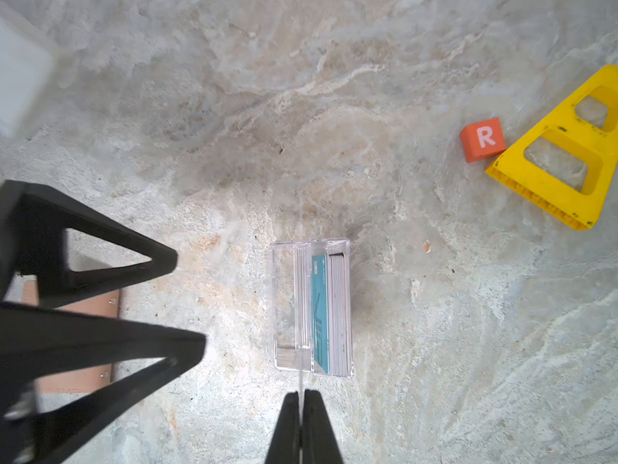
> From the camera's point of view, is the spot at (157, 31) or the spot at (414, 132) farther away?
spot at (157, 31)
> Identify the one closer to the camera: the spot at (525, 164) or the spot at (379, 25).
spot at (525, 164)
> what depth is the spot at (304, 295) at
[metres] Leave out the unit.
0.276
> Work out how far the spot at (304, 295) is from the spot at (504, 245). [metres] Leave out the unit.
0.205
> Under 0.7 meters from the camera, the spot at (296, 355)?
Yes.
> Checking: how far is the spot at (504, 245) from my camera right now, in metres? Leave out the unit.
0.271
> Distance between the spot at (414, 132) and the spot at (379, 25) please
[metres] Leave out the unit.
0.119
